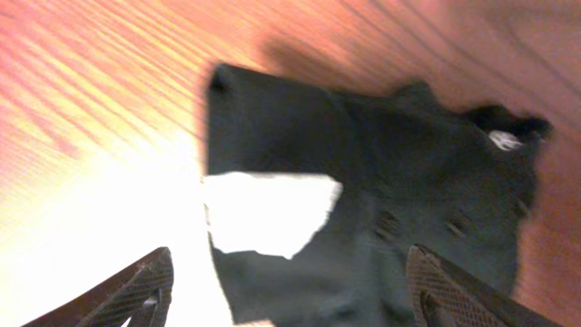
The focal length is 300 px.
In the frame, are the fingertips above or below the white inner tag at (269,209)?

In the frame, the fingertips are below the white inner tag at (269,209).

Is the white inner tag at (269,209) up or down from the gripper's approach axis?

Shift down.

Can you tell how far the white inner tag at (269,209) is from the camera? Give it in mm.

181 mm.

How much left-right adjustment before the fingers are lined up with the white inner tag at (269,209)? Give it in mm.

12 mm to the left, approximately.

